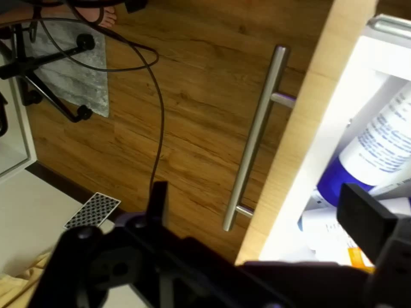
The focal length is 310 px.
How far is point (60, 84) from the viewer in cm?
143.8

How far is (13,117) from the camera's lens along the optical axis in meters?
1.672

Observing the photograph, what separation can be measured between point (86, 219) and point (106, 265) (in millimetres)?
1726

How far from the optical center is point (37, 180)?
1879 millimetres

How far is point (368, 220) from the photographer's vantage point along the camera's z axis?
135 mm

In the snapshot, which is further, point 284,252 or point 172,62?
point 172,62

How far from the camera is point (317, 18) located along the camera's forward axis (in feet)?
2.839

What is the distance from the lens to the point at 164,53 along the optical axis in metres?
1.127

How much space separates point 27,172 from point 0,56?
2.546 ft

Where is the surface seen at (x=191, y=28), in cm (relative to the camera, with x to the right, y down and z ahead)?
(-4.7, -41.2, 103.3)

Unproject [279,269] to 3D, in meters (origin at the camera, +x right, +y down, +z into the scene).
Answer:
(0.022, 0.035, 0.096)

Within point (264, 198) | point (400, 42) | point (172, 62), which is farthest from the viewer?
point (172, 62)

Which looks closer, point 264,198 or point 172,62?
point 264,198

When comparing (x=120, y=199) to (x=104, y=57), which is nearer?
(x=104, y=57)

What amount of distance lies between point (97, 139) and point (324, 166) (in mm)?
1460

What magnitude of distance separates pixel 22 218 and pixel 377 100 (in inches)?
74.67

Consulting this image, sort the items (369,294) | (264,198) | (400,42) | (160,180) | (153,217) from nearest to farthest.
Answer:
(369,294) < (153,217) < (400,42) < (264,198) < (160,180)

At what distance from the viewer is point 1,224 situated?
1664 millimetres

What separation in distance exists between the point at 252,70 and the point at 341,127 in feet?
2.718

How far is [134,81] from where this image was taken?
1255mm

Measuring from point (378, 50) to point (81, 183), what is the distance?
1.878m

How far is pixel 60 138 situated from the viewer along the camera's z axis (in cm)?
170.0

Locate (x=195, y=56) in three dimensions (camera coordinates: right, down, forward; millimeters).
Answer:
(-35, -334, 1080)
